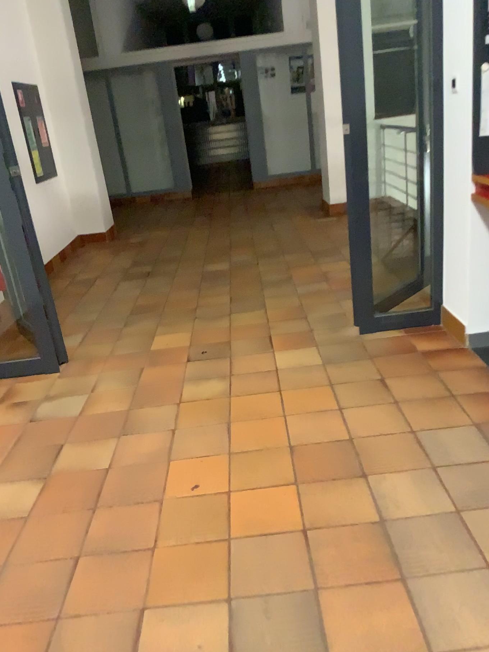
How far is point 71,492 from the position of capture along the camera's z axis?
7.39 feet

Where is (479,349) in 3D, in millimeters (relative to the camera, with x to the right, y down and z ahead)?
(1182, 118, 2865)

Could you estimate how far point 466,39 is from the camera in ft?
8.23

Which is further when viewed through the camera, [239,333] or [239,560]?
[239,333]

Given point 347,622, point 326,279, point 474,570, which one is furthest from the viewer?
point 326,279

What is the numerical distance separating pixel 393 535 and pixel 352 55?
227cm

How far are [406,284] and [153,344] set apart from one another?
1.82m

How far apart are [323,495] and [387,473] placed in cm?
26

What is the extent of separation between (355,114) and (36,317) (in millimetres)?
2114

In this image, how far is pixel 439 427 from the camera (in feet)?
7.68

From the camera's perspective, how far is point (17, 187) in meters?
3.16

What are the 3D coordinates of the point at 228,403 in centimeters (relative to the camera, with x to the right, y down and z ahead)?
(-8, 38, 278)

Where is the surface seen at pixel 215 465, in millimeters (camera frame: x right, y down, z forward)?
(-118, 562, 2306)

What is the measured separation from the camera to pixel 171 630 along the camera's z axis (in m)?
1.59

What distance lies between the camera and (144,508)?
210 centimetres

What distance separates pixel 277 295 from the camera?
4234mm

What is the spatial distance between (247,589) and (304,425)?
0.93 m

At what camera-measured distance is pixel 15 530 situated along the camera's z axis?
209 cm

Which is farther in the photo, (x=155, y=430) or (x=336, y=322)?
(x=336, y=322)

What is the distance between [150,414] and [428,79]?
7.17 feet

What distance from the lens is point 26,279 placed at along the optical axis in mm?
3187

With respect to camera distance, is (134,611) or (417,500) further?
(417,500)

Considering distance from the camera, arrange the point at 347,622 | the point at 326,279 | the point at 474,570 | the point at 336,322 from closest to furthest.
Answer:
the point at 347,622 → the point at 474,570 → the point at 336,322 → the point at 326,279
